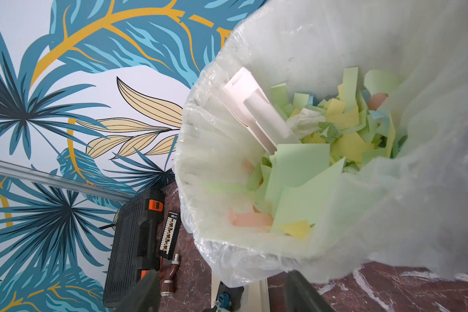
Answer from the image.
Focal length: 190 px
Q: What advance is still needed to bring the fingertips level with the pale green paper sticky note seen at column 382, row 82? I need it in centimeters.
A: 9.3 cm or so.
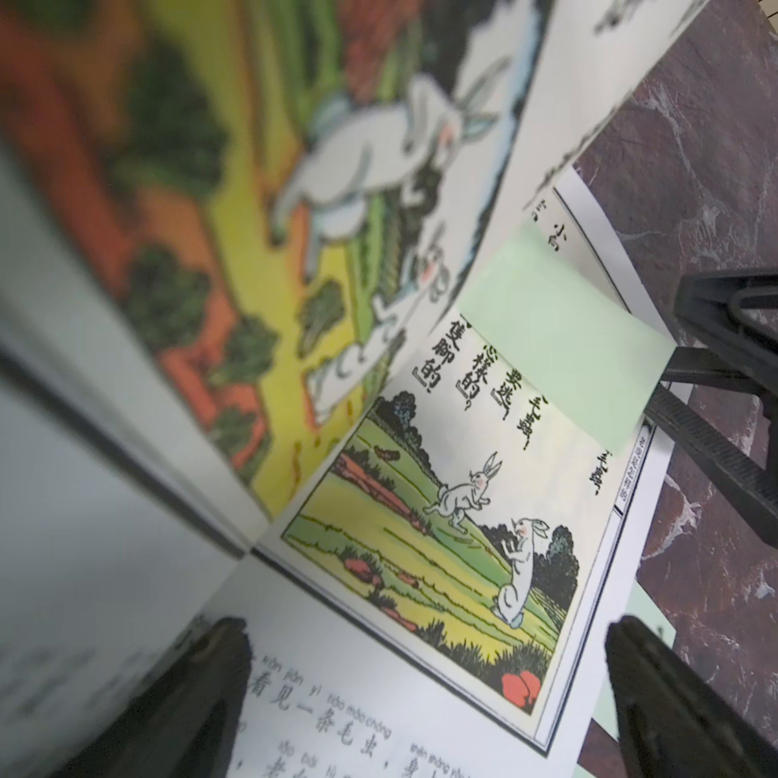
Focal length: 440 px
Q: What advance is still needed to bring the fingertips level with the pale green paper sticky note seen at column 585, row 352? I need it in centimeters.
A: 8.9 cm or so.
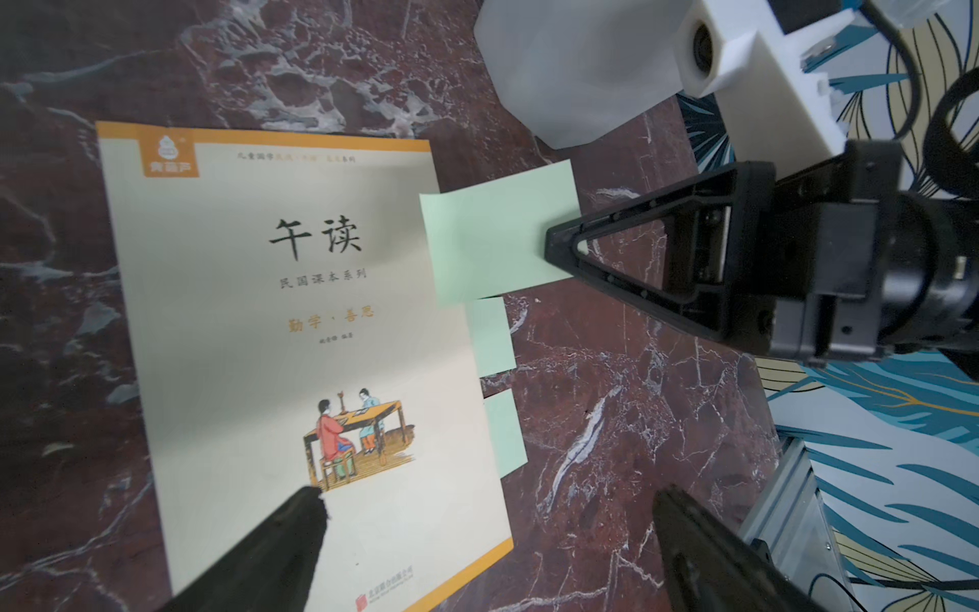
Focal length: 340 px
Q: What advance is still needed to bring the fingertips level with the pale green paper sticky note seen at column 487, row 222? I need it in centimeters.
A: 10.3 cm or so.
